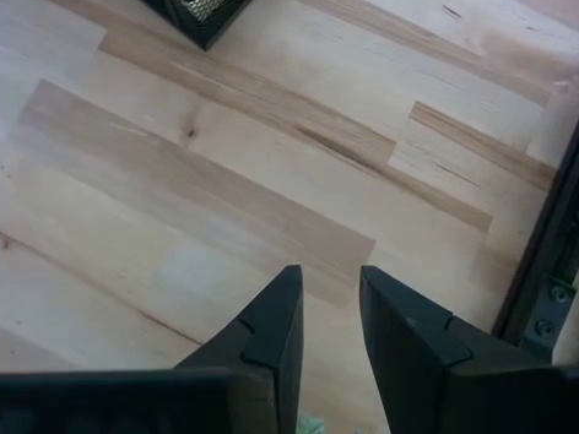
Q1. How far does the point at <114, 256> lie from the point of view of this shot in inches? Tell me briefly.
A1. Looks like 9.0 inches.

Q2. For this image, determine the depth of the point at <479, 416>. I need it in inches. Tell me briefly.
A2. It's about 2.0 inches away.

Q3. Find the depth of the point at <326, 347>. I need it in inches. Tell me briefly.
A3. Roughly 8.9 inches from the viewpoint.

